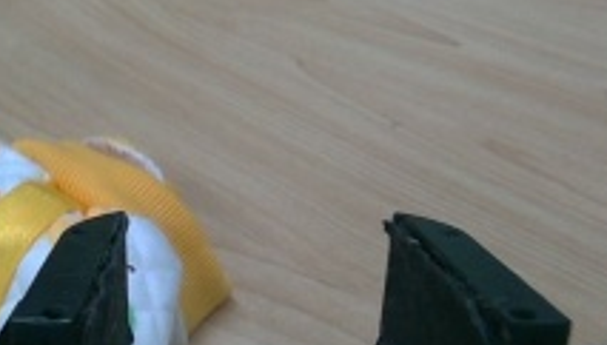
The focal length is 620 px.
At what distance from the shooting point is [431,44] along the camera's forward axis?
301 millimetres

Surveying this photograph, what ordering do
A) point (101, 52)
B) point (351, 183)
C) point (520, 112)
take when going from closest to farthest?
point (351, 183)
point (520, 112)
point (101, 52)

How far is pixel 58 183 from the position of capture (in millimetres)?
173

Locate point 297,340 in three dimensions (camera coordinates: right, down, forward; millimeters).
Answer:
(-2, 54, 196)

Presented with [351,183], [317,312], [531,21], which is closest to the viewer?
[317,312]

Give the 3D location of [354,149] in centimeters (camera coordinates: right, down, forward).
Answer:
(1.9, -0.9, 25.5)

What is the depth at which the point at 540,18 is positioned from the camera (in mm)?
317

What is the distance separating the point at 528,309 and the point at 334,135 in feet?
0.614

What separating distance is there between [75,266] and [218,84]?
0.206 m

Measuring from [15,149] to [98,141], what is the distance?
1.05 inches

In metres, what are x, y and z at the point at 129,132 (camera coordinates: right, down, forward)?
(-0.074, -0.017, 0.257)

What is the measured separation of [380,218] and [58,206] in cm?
11.7

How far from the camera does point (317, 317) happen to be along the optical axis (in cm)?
20.2

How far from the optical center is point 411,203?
0.237 m

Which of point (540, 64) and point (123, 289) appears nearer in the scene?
point (123, 289)

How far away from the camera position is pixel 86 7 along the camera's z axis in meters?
0.318

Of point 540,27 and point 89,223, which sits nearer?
point 89,223

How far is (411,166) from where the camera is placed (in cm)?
24.9

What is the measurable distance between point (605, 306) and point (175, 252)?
13.9 centimetres

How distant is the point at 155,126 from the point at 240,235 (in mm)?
69

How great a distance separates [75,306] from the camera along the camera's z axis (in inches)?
2.75

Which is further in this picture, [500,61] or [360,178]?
[500,61]

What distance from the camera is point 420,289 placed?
0.092 metres
